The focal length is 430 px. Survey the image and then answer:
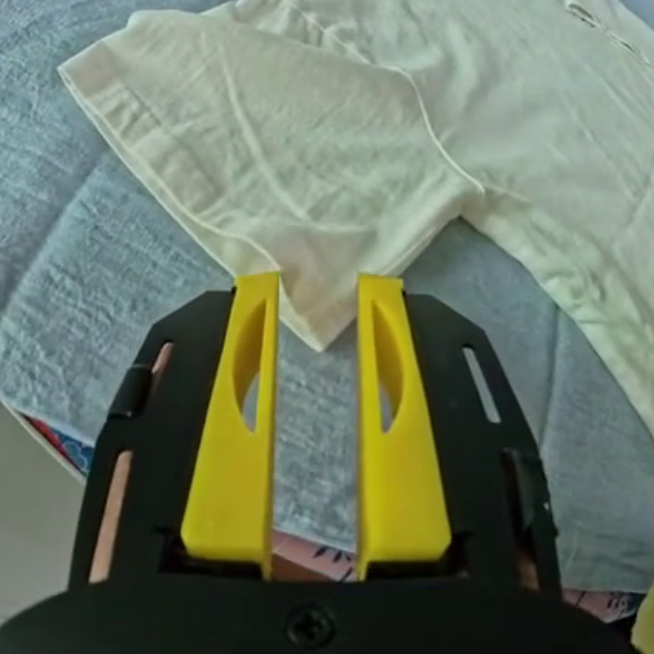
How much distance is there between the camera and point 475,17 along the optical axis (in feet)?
1.246

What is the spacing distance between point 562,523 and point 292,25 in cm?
40.8

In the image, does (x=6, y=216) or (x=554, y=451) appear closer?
(x=6, y=216)

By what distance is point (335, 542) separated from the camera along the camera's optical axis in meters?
0.201

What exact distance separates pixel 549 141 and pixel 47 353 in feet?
1.348

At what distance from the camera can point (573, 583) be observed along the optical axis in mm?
227

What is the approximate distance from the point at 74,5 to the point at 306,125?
235mm

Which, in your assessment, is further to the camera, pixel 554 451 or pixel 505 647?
pixel 554 451

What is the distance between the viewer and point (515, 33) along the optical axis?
0.392 m

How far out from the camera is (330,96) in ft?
0.946

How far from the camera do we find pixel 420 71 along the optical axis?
31.9 centimetres

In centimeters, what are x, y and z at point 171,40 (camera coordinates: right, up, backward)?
(-11.1, 20.4, -25.7)

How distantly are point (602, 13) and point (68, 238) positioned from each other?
0.798 meters

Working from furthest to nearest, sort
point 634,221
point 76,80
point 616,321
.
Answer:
point 634,221 > point 616,321 > point 76,80

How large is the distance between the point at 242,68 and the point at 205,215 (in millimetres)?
126

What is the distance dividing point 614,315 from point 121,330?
327 mm

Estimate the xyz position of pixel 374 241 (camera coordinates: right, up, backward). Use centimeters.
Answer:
(2.9, 5.2, -26.1)

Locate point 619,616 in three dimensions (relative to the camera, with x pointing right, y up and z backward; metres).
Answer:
(0.212, -0.213, -0.236)

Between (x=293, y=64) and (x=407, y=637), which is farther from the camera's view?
(x=293, y=64)

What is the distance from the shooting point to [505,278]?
281 mm

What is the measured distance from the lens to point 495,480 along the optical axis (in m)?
0.073

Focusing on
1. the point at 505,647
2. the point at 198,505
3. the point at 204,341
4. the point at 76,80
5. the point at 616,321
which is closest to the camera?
the point at 505,647

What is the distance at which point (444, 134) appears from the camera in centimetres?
29.6
